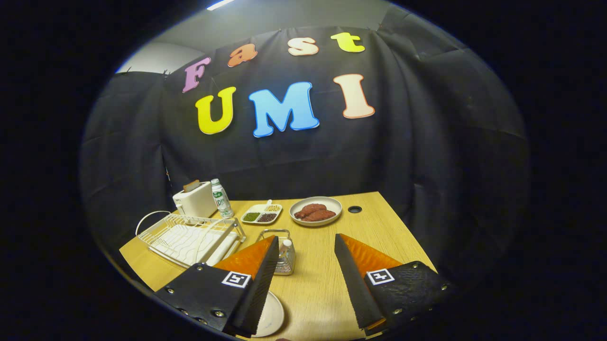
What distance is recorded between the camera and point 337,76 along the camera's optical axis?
64.2 cm

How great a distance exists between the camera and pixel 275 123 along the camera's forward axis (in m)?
0.74

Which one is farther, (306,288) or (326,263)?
(326,263)

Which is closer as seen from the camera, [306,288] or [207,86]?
[306,288]

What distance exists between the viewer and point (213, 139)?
775mm

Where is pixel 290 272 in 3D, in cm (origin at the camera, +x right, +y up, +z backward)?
(-3.8, -24.9, -28.6)

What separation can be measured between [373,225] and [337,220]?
0.13 meters

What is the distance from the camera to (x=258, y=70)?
25.73 inches

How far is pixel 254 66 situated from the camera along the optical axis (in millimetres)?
645

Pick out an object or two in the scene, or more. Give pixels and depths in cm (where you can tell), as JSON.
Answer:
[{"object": "table", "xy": [327, 283], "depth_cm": 24.9}, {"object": "basket", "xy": [280, 251]}, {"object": "plate", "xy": [271, 315]}]

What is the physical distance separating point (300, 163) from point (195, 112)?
80.9 centimetres

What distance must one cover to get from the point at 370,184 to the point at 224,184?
843 millimetres

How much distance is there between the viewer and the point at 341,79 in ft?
2.11

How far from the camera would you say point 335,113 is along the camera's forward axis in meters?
0.70

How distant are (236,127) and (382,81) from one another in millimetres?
851

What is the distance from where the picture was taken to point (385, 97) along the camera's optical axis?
633 mm

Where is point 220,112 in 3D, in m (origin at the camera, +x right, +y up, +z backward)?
(-0.514, 0.435, -0.731)

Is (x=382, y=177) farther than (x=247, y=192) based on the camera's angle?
No
